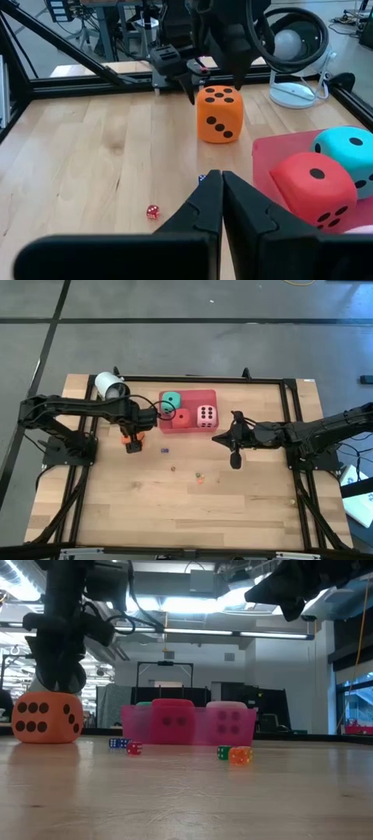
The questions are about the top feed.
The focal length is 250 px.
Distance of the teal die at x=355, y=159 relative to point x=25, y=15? 622 mm
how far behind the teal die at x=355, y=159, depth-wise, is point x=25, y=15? 196 mm
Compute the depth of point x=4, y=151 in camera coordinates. 477 mm
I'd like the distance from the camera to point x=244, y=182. 89 mm
